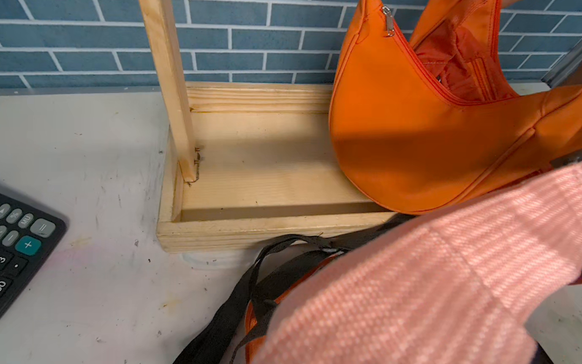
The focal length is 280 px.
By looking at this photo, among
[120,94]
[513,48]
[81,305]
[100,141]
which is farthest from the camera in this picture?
[513,48]

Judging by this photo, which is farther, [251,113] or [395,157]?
[251,113]

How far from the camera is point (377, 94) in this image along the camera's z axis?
32.6cm

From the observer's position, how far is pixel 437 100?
0.302 m

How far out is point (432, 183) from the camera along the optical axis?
1.040 ft

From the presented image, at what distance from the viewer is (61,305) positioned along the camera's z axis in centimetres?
29.7

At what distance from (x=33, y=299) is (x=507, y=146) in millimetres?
493

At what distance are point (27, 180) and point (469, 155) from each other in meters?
0.529

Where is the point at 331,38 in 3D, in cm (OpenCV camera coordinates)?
(7.1, -24.0, 50.4)

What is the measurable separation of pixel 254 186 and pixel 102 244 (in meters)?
0.197

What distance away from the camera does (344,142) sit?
367mm

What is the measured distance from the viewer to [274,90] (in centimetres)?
45.0

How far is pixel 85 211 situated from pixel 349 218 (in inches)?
13.05

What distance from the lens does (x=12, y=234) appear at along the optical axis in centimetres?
30.9

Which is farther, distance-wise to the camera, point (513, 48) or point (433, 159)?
point (513, 48)

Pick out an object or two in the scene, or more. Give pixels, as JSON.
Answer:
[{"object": "strap", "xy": [433, 274]}]

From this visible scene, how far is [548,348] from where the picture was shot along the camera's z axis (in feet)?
1.213

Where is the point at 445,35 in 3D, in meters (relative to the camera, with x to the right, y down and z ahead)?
(0.185, -0.165, 0.342)
